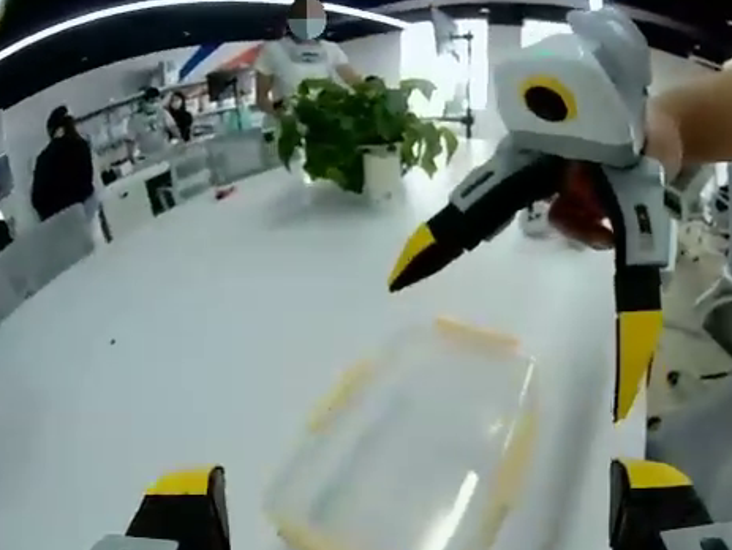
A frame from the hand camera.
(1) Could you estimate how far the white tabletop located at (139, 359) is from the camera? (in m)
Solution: Approximately 0.334m
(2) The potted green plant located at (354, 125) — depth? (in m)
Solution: Approximately 0.598m
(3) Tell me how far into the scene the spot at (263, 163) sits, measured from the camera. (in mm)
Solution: Approximately 2738mm
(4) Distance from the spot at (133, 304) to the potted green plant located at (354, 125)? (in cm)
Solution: Approximately 49.8cm
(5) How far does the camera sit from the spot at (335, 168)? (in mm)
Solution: Approximately 684mm
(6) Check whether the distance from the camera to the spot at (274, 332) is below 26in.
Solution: Yes
